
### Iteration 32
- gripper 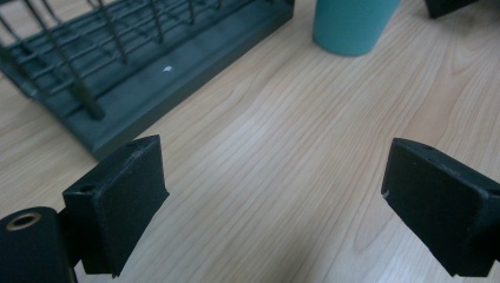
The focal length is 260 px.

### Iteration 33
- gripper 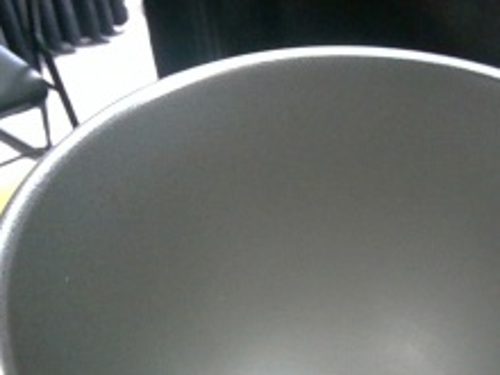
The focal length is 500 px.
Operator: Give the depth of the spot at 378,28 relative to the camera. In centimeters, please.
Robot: 125.4
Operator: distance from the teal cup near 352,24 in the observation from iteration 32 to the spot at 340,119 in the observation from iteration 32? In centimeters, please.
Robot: 8.1
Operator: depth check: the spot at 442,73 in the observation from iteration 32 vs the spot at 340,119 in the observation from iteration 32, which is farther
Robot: spot at 442,73 in the observation from iteration 32
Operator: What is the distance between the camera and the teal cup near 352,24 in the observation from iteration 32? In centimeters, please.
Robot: 20.2
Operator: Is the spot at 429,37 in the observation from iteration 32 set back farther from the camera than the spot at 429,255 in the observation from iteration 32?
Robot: yes
